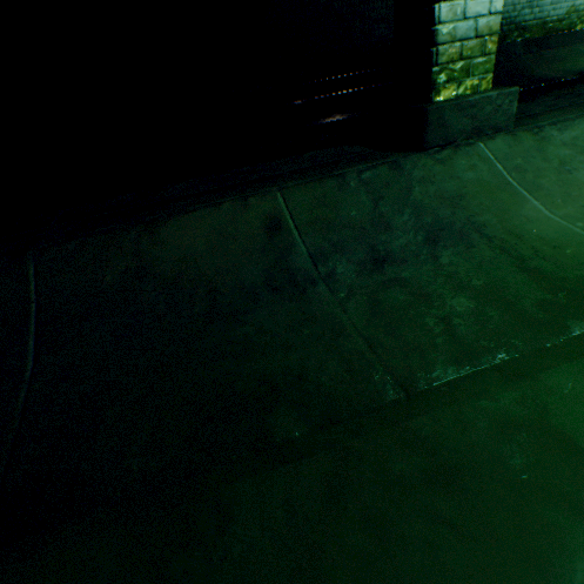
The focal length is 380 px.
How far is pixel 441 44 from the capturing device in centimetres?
219

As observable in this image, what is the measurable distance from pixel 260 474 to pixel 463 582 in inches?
23.2

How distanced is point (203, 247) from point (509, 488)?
154 cm

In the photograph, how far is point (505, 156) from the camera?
2.25 meters

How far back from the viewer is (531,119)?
2.64m

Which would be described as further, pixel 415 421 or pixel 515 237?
pixel 515 237

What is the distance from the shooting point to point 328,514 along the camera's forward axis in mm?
995

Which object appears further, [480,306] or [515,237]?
[515,237]

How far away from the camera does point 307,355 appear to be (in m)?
1.38

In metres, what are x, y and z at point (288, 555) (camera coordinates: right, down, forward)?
(-0.01, 0.68, 0.92)

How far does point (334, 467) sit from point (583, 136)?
2.50 meters

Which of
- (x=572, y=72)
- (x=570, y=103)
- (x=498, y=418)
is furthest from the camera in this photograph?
(x=572, y=72)

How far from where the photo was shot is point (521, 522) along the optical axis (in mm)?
913

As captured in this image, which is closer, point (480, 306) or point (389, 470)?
point (389, 470)

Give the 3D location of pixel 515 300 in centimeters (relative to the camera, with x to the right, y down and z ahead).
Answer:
(88, 4, 149)

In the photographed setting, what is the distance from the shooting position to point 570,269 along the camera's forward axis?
1.61 metres

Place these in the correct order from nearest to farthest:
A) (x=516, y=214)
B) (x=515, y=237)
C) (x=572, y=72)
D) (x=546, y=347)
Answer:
(x=546, y=347)
(x=515, y=237)
(x=516, y=214)
(x=572, y=72)

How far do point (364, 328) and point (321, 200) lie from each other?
0.86 metres

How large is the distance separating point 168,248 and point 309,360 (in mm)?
951

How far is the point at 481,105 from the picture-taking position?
7.56 ft

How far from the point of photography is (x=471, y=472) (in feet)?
3.42

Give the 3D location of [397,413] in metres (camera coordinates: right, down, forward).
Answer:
(0.34, 0.39, 1.19)

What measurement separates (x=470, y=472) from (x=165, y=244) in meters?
1.58
